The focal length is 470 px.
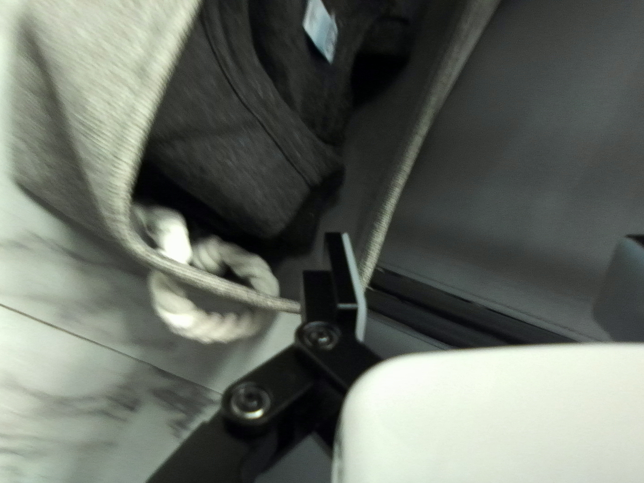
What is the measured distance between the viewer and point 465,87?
1.698ft

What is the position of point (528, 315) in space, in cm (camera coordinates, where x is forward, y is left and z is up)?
(42.3, -17.6, -6.4)

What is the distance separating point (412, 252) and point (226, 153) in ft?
1.00

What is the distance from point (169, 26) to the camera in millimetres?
161

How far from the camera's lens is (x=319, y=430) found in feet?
0.36

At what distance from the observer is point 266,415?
9.2 centimetres

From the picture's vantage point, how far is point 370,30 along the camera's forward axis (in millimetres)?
317

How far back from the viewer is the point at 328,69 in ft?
0.96

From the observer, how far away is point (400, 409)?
2.85 inches

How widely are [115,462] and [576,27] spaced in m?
0.55

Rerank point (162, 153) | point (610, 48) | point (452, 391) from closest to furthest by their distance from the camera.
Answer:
1. point (452, 391)
2. point (162, 153)
3. point (610, 48)

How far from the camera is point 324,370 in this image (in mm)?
97

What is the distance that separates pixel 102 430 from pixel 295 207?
0.22 metres

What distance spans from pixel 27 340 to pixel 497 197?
0.41 m

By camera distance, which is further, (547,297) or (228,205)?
(547,297)

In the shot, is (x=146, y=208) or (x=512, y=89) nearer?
(x=146, y=208)

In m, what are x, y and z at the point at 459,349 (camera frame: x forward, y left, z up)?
(0.440, -0.124, -0.098)

